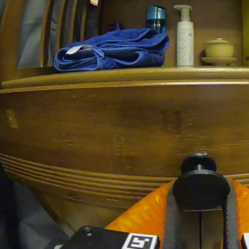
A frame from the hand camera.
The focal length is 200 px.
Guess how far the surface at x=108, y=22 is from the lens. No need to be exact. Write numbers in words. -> fifty-seven centimetres
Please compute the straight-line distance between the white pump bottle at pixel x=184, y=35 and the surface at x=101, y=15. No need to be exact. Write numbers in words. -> thirty centimetres
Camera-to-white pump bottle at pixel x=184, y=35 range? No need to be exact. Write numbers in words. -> forty-eight centimetres
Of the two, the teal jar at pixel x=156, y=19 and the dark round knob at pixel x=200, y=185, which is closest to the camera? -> the dark round knob
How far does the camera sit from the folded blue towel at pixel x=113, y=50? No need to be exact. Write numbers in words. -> thirty centimetres
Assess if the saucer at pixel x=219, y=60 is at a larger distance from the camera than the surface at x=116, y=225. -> yes
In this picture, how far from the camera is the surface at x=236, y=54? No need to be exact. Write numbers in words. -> forty-eight centimetres
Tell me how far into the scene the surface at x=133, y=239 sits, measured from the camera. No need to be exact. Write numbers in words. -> seven centimetres
